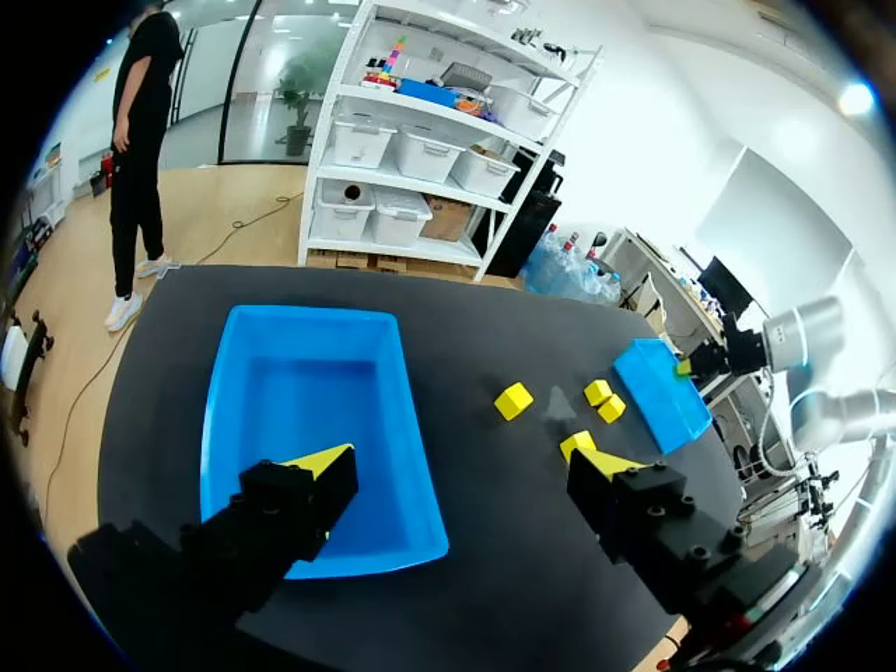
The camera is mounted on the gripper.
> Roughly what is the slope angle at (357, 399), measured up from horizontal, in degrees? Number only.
0
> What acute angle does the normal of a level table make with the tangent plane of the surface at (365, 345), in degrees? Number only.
3
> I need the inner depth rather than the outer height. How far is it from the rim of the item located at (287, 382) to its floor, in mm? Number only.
68
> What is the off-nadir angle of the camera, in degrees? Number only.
47
